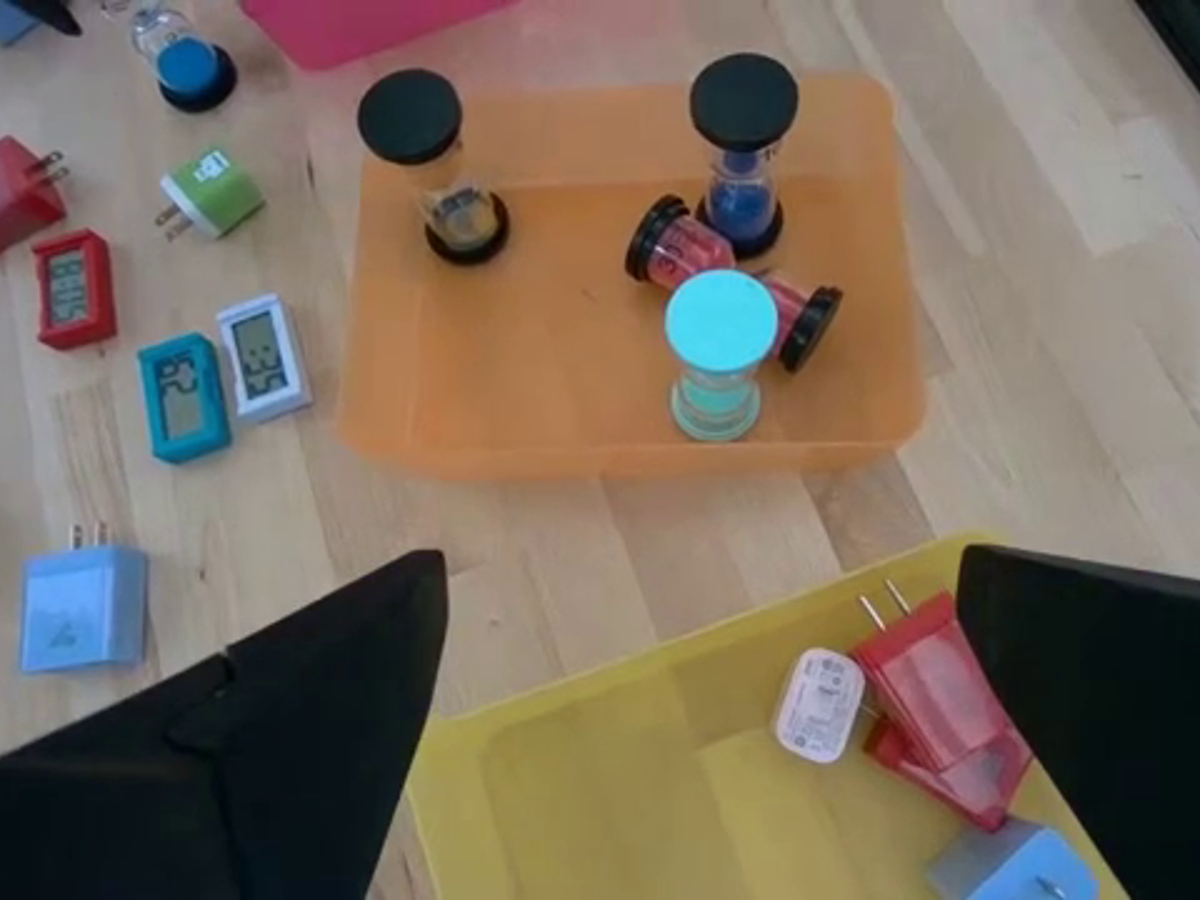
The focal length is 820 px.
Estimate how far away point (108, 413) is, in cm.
43.7
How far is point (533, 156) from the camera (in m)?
0.439
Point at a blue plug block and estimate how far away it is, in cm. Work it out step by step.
Position in the image: (81, 583)
Edges: (83, 548), (83, 666)
Size in pixels = 666 − 548 = 118 px
Physical size ≈ 5.5 cm
Distance from the camera = focal length × physical size / size in pixels = 820 × 5.5 / 118 = 38.2 cm
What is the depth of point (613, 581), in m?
0.392
